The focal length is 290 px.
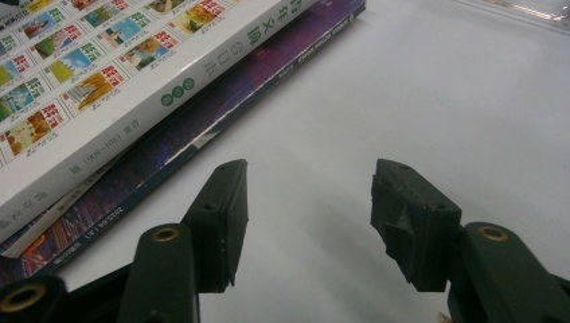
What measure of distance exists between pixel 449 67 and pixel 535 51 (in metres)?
0.048

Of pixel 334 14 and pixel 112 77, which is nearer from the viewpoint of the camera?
pixel 112 77

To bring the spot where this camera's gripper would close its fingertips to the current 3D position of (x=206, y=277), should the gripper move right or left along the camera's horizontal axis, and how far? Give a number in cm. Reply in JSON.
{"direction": "left", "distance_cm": 2.9}

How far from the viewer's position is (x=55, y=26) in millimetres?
197

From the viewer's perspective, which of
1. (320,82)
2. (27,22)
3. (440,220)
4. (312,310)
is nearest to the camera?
(440,220)

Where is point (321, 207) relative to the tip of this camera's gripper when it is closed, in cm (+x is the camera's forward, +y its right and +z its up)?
(3.2, 1.0, -1.4)

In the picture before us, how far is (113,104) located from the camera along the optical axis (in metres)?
0.150

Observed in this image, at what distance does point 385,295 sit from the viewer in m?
0.121

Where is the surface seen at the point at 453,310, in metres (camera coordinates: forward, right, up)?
(0.068, 0.040, -0.034)

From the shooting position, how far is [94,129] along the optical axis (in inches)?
5.65

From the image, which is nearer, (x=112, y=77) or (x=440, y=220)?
(x=440, y=220)

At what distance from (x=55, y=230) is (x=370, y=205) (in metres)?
0.158

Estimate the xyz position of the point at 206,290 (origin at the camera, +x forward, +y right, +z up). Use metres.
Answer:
(0.074, -0.020, -0.032)

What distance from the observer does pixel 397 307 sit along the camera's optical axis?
118mm

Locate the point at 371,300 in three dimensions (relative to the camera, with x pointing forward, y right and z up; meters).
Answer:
(0.121, 0.036, -0.057)

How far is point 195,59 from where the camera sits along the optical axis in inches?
6.15

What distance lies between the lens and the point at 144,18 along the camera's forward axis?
186mm

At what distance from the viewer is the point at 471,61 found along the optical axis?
17.1 centimetres

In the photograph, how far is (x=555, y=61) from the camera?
0.161m

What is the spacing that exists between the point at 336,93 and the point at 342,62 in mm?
26

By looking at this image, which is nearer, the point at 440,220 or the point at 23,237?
the point at 440,220

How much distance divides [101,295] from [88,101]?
0.129m

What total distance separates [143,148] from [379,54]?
0.155 metres

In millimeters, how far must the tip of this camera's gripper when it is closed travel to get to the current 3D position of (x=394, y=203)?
36

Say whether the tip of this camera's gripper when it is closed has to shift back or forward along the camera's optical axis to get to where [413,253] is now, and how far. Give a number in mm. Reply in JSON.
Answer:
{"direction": "back", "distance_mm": 38}

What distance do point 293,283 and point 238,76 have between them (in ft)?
0.401

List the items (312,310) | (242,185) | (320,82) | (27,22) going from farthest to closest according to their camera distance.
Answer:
(27,22)
(320,82)
(312,310)
(242,185)
